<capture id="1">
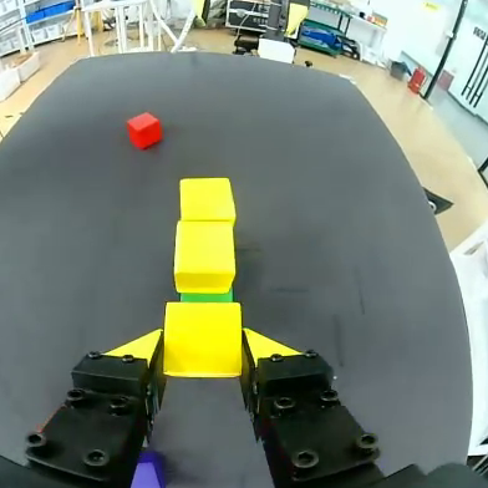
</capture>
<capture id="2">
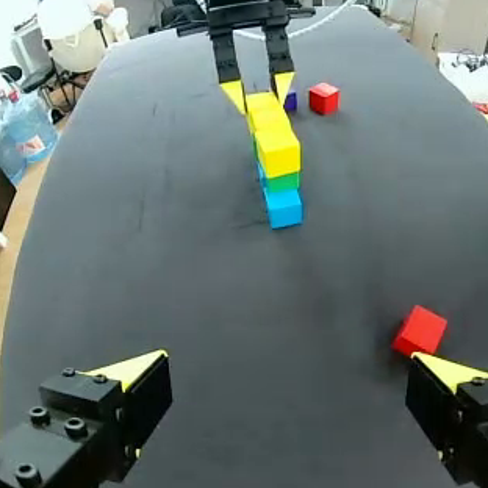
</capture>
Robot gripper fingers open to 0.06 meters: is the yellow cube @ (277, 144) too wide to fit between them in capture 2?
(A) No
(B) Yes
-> (A)
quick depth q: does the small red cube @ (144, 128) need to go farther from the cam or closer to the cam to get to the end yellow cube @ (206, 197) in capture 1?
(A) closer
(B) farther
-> (A)
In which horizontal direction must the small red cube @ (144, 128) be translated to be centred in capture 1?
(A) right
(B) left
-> (A)
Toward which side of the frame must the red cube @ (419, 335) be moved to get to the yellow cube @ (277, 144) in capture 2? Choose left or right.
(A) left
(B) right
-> (A)
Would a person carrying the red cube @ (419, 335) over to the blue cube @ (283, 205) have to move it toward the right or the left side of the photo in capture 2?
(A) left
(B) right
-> (A)
